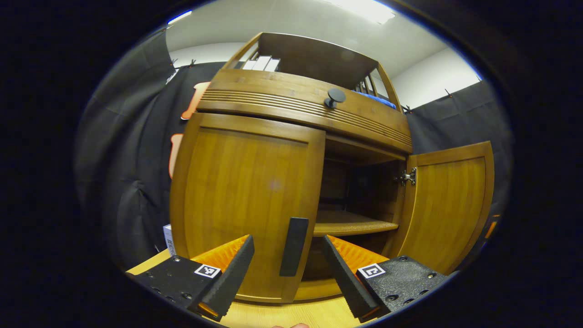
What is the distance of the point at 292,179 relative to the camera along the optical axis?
0.25m

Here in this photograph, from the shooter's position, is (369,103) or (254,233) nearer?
(254,233)

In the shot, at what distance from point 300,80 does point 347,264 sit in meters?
0.37

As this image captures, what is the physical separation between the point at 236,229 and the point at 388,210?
0.41m

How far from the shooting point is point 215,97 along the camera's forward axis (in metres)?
0.24

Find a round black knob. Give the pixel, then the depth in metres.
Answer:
[335, 97], 0.245 metres

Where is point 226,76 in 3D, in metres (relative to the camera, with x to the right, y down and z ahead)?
(-0.153, -0.246, 0.260)

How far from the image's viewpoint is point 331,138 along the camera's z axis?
0.28 meters

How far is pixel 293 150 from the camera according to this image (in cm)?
25.5

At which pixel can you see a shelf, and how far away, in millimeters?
(350,225), 319 millimeters

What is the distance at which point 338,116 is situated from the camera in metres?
0.28

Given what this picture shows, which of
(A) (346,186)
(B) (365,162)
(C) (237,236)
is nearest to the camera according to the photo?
(C) (237,236)

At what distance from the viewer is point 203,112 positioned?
242mm

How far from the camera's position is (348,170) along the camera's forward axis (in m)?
0.64

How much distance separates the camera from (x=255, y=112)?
0.817ft

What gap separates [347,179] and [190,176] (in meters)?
0.61

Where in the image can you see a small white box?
(168, 239)

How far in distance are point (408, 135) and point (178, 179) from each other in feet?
1.88

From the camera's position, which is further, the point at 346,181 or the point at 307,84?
the point at 346,181

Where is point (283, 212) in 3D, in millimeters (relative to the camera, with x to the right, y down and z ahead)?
(-11, 89, 240)
